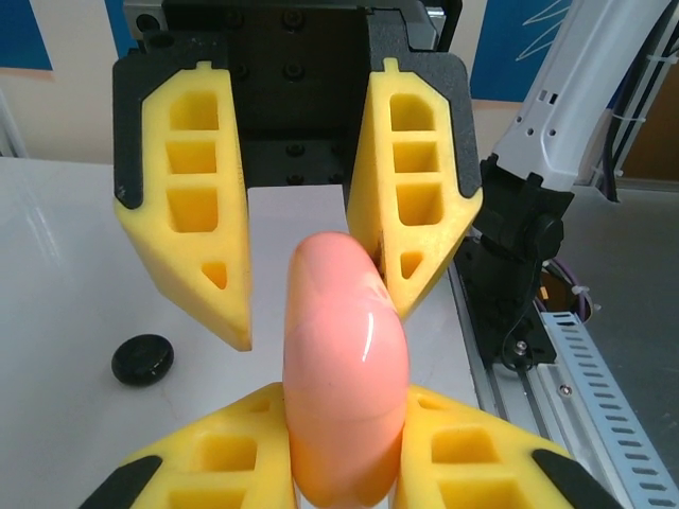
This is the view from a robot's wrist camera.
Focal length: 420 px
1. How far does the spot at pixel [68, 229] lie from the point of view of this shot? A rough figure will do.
The depth is 0.53 meters.
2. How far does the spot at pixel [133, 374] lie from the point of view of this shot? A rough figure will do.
The depth is 0.34 meters.
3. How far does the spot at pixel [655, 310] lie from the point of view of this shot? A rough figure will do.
The depth is 0.47 meters.
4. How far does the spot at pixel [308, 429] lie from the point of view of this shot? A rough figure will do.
The depth is 0.06 meters.
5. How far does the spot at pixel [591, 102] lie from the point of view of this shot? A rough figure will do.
The depth is 0.32 meters.
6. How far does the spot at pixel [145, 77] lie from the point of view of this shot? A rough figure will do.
The depth is 0.09 meters.
